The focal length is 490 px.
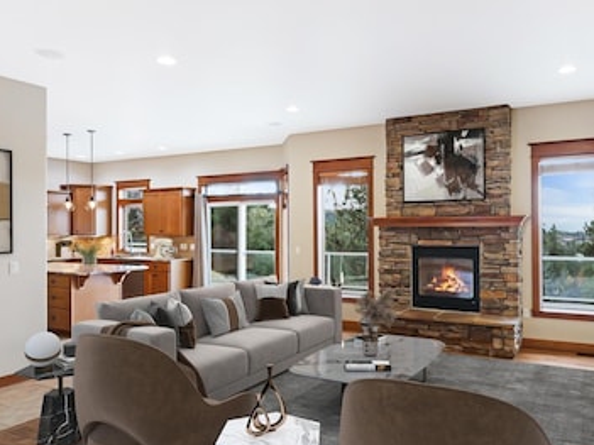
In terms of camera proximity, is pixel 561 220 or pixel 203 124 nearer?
pixel 561 220

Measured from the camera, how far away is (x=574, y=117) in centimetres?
521

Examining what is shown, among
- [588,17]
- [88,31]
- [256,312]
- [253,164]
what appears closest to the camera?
[588,17]

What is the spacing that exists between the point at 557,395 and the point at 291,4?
3.72 meters

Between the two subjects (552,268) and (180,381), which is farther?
(552,268)

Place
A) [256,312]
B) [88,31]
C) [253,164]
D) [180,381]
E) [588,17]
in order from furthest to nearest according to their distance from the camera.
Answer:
[253,164] > [256,312] > [88,31] > [588,17] > [180,381]

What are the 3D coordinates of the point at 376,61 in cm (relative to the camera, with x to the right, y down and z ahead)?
(70, -138, 414)

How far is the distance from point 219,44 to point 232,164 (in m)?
4.93

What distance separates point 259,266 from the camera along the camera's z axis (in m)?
8.64

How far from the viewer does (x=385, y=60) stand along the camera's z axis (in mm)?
4093

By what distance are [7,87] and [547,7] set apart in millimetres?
4633

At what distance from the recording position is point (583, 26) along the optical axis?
3277 mm

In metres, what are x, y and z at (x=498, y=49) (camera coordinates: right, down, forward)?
(1.64, -1.40, 3.78)

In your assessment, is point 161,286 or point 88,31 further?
point 161,286

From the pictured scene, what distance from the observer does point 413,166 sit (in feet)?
20.0

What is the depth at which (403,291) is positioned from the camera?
6.15 meters

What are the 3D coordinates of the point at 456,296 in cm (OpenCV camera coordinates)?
(198, 92, 578)

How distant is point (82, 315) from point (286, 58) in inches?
171

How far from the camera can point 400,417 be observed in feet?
4.74

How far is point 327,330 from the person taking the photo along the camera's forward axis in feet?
17.0

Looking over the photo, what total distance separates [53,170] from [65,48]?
6.67m

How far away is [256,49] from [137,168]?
262 inches

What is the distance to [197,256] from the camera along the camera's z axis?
29.4ft
